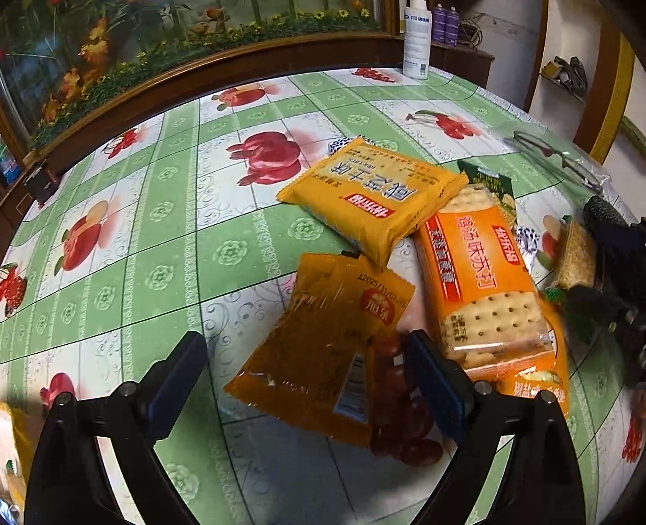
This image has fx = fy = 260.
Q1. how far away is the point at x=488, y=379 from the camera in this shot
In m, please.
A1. approx. 0.092 metres

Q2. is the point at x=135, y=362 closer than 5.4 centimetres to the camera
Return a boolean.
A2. false

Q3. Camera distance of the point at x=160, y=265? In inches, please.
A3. approx. 5.8 inches

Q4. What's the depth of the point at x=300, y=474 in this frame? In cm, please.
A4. approx. 8.5 centimetres

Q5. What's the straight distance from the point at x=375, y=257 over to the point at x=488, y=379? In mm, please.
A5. approx. 79 millimetres

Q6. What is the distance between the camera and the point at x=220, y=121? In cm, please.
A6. approx. 26.2 centimetres

